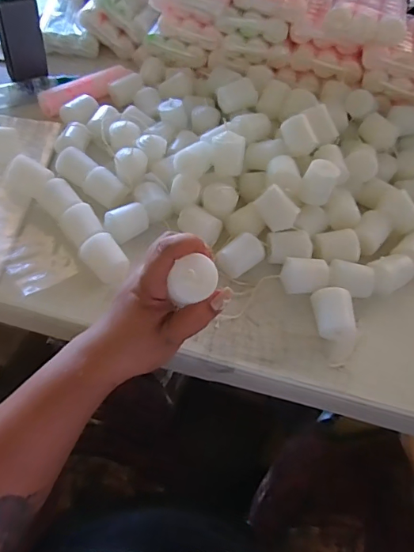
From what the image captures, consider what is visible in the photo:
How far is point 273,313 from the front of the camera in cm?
46.2

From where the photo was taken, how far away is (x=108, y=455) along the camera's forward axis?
512 mm

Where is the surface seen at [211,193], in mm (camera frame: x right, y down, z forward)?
(5, -95, 500)

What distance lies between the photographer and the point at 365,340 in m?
0.46

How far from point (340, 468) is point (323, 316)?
233 millimetres

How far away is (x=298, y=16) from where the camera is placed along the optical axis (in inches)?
23.31

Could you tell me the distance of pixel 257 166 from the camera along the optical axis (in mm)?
547

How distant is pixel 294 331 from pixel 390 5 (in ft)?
1.55

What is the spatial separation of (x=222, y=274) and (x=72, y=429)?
8.72 inches

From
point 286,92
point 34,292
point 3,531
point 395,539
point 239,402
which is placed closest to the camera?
point 3,531

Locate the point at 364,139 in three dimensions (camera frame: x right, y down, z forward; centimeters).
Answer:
(20.7, -18.0, 58.0)

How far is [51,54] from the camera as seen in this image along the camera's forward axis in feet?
2.26

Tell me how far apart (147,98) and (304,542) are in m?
0.57

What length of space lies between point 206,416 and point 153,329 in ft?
2.32

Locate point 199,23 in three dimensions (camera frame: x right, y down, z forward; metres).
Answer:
(-0.010, -0.373, 0.628)

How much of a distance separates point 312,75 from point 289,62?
0.131 feet

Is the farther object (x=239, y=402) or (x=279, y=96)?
(x=239, y=402)

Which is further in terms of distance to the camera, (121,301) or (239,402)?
(239,402)

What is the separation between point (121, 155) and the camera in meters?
0.51

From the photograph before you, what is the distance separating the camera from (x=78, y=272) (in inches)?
17.57

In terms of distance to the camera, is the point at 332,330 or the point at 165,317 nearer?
the point at 165,317

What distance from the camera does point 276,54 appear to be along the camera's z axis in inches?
24.57

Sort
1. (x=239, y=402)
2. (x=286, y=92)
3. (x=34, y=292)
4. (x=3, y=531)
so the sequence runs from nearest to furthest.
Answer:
(x=3, y=531), (x=34, y=292), (x=286, y=92), (x=239, y=402)
